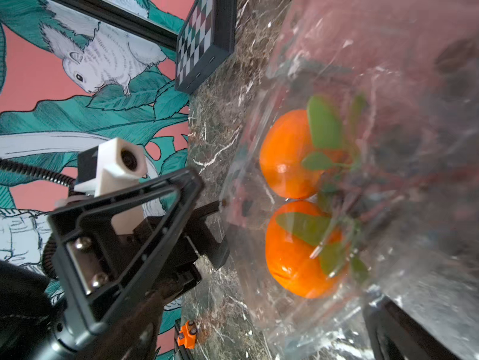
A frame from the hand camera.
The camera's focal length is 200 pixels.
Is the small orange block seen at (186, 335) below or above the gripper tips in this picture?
Below
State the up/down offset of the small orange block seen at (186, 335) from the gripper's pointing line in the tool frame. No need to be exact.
351 mm down
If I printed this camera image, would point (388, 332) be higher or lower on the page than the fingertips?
Lower
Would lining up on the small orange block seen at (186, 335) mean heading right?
No
